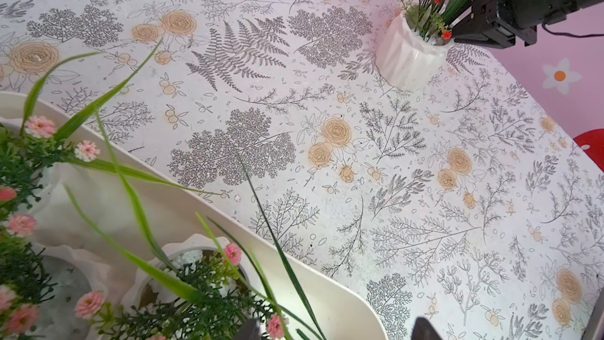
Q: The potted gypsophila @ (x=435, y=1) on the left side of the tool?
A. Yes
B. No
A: B
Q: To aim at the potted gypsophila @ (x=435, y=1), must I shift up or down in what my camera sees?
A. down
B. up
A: B
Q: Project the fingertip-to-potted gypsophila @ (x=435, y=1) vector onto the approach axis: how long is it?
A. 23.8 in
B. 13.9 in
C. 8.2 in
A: B
